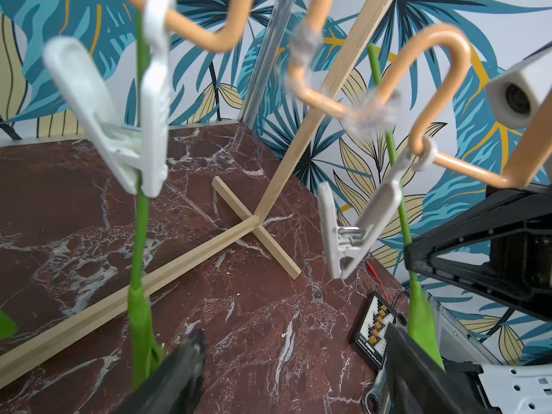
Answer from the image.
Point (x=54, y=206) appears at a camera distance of 38.5 cm.
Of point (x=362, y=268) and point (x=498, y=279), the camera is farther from point (x=362, y=268).
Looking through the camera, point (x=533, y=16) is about 34.9 cm away.
